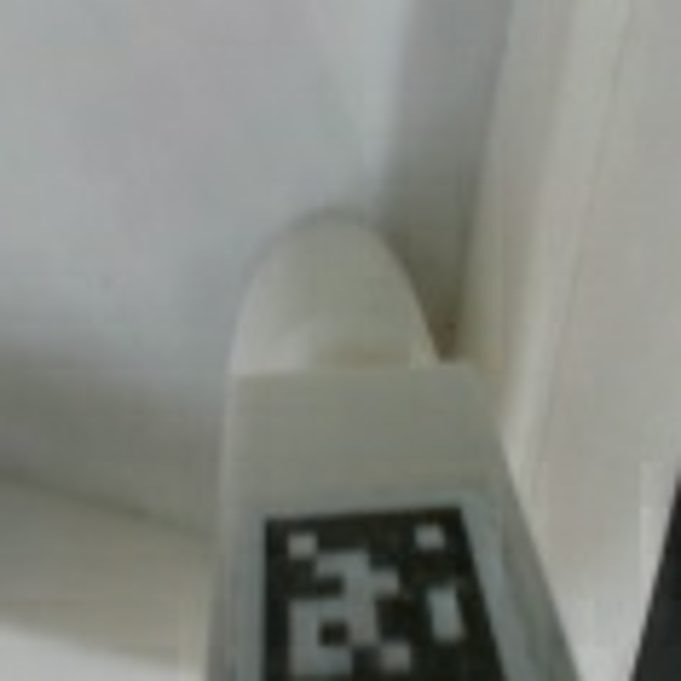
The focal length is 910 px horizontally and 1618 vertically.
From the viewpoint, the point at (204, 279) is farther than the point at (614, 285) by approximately 0.8 inches.
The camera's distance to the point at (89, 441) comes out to 5.7 inches.
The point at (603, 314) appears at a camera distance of 4.8 inches.
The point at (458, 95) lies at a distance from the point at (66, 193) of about 2.4 inches.
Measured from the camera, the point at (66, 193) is 5.4 inches away.
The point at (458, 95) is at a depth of 5.5 inches.
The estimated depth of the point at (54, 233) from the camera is 5.4 inches.
